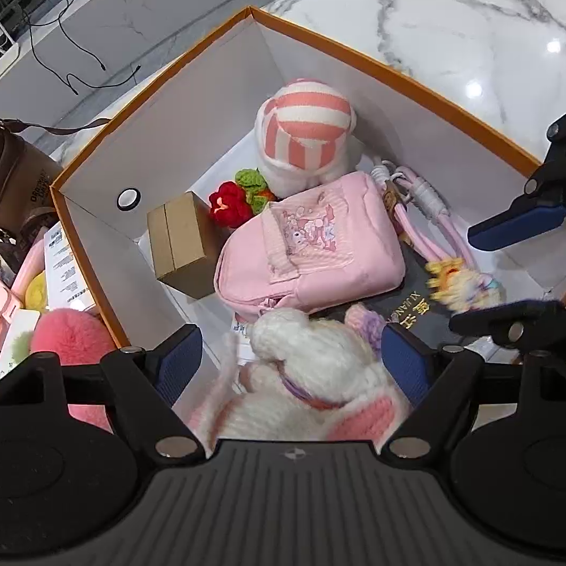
With y measured upward from the image's bottom edge, which of the pink pouch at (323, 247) or the crocheted bunny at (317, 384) comes first when sorting by y descending? Answer: the pink pouch
Scanning this photo from bottom to top, which do you reach first, the pink pouch or the crocheted bunny? Answer: the crocheted bunny
